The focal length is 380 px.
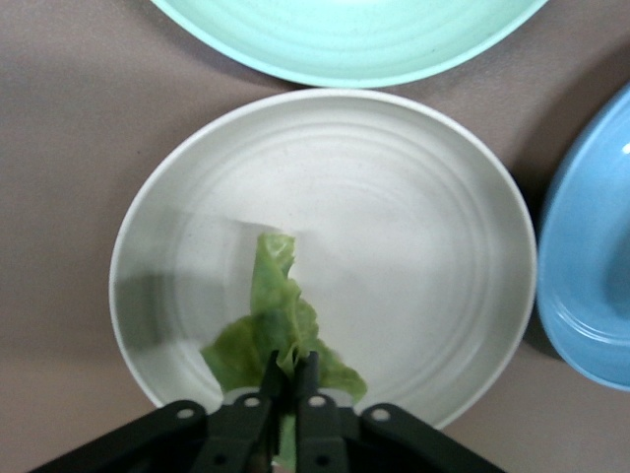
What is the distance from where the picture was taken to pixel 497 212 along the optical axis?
0.579 feet

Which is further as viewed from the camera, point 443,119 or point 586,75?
point 586,75

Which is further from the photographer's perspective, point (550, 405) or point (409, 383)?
point (550, 405)

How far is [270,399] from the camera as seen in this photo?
0.12 meters

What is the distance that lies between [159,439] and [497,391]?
0.21 meters

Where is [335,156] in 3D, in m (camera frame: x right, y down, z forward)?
(0.007, -0.037, 0.167)

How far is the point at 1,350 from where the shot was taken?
0.19 meters

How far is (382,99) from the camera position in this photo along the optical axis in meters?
0.15

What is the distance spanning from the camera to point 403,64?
14.9 centimetres

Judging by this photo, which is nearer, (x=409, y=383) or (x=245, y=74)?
(x=245, y=74)

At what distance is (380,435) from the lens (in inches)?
4.10

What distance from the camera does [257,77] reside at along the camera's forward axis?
0.520 feet

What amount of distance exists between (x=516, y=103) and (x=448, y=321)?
0.371 feet

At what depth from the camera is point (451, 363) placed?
0.21 m

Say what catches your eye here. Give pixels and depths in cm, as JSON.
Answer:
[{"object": "beige plate", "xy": [413, 227], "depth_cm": 18.5}, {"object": "lettuce", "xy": [277, 310], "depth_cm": 16.1}]

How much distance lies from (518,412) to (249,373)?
19.2 cm

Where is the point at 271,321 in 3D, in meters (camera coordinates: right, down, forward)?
(-0.020, 0.034, 0.161)

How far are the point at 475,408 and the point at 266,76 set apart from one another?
230mm
